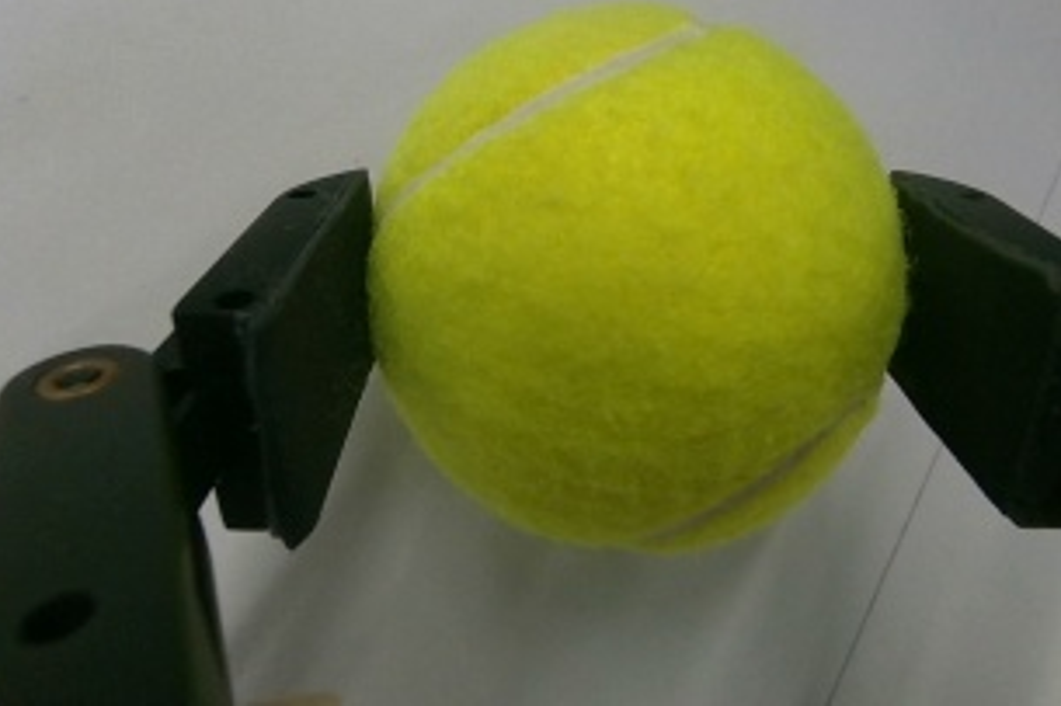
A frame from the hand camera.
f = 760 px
Am I right that the fuzzy yellow tennis ball is wider than 5 inches? -> no
